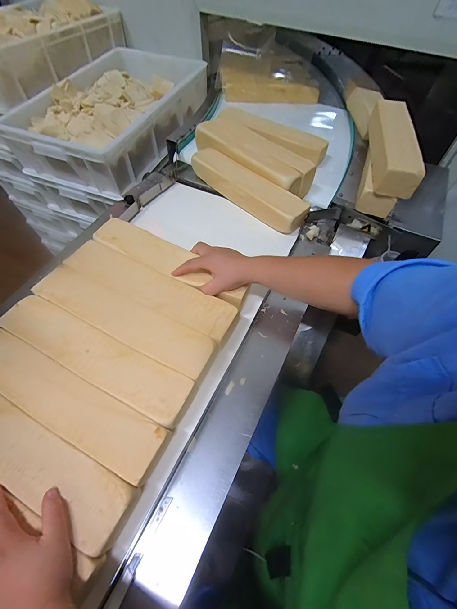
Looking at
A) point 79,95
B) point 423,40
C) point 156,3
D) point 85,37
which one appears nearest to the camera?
point 423,40

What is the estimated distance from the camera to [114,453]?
35.3 centimetres

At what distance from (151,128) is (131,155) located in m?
0.111

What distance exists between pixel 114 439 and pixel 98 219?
2.655 feet

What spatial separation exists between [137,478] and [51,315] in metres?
0.311

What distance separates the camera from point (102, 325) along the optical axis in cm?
45.5

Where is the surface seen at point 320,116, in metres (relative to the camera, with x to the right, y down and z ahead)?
(0.358, -0.730, 1.068)

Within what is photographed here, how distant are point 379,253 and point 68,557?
2.615 ft

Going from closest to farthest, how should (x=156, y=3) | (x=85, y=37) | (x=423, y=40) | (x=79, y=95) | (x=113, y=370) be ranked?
(x=113, y=370), (x=423, y=40), (x=79, y=95), (x=85, y=37), (x=156, y=3)

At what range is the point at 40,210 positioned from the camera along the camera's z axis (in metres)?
1.251

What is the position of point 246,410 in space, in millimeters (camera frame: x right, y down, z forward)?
(28, 172, 425)

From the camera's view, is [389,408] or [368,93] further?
[368,93]

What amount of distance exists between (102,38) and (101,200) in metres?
0.732

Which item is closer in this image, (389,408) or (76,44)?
(389,408)

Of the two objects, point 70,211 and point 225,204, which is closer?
point 225,204

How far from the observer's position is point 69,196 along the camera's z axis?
88.0 cm

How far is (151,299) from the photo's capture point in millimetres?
480

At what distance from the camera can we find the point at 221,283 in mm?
483

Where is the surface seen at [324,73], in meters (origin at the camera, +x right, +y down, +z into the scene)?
(0.429, -1.023, 1.226)

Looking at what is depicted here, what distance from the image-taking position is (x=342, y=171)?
806 mm

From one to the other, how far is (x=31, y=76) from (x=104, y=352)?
1.069m

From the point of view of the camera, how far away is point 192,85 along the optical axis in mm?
991

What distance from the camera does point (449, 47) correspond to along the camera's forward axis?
2.405 ft
